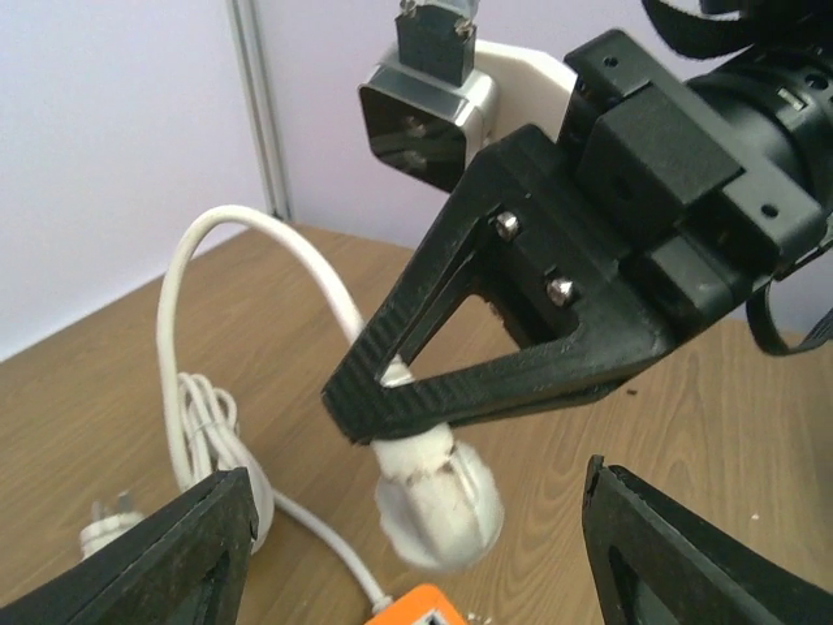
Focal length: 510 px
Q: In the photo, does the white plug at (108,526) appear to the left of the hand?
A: Yep
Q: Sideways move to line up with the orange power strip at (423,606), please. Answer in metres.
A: 0.004 m right
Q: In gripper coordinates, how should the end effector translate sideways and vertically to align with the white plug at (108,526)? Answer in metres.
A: 0.181 m left; 0.167 m down
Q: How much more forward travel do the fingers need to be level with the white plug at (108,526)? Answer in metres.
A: About 0.145 m
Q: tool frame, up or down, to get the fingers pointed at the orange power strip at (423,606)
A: Down
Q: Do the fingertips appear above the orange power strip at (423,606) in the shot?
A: Yep
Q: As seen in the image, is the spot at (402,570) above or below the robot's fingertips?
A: Below
